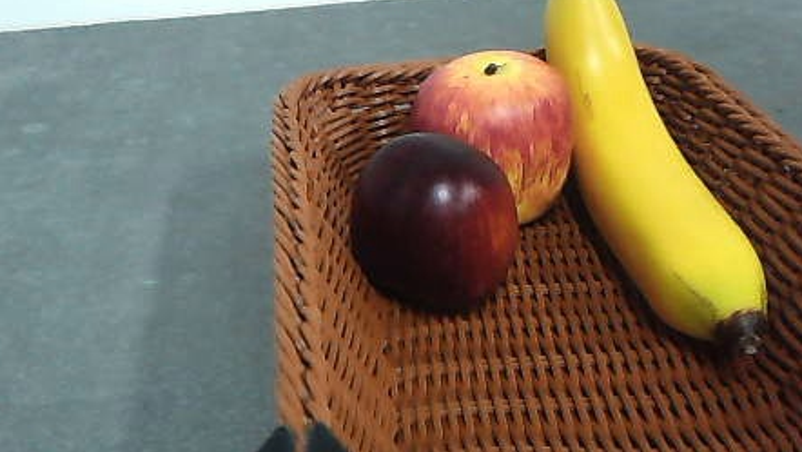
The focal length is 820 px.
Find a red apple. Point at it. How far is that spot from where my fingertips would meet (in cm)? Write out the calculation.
Where the fingertips would meet: pixel (308, 449), depth ~ 12.3 cm
Red apple: pixel (503, 100), depth ~ 32.8 cm
Forward = object depth - fingertip depth = 32.8 - 12.3 = 20.5 cm
Right of the fingertips ~ 7.9 cm
Down from the fingertips ~ -9.0 cm
Straight-line distance = sqrt(forward**2 + right**2 + down**2) = sqrt(20.5**2 + 7.9**2 + (-9.0)**2) = 23.7 cm
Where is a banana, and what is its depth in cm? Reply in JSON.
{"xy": [674, 236], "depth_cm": 28.9}
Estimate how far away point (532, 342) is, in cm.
30.2
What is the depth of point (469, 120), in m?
0.329
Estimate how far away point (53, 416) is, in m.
0.300
